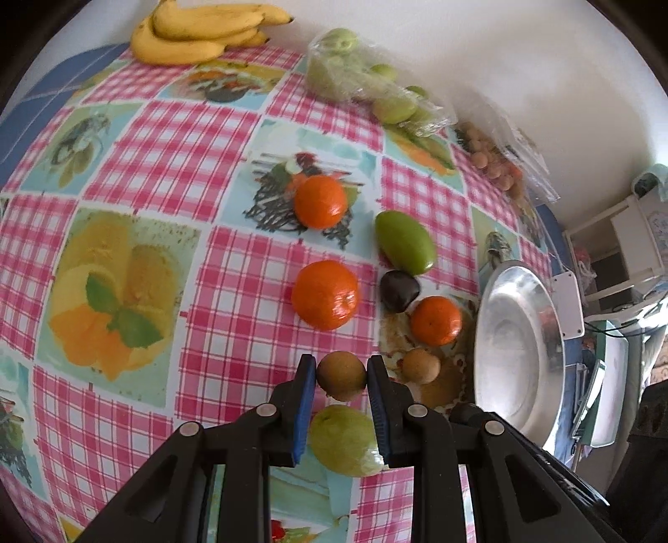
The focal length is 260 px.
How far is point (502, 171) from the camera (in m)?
0.331
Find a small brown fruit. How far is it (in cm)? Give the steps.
Position in the image: (339, 374)
Opposite edges: (324, 390), (359, 360)
Apparent size = √((359 − 324)² + (390 − 360)²) = 46 px
Real size ≈ 2.3 cm
Distance = focal length × real size / apparent size = 260 × 2.3 / 46 = 13.0 cm
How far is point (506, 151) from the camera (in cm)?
25.2
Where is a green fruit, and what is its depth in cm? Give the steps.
Position in the image: (404, 240)
Opposite edges: (383, 211), (426, 271)
Apparent size = √((426 − 383)² + (271 − 211)²) = 74 px
Real size ≈ 5.5 cm
Distance = focal length × real size / apparent size = 260 × 5.5 / 74 = 19.3 cm
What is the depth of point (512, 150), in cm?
25.0
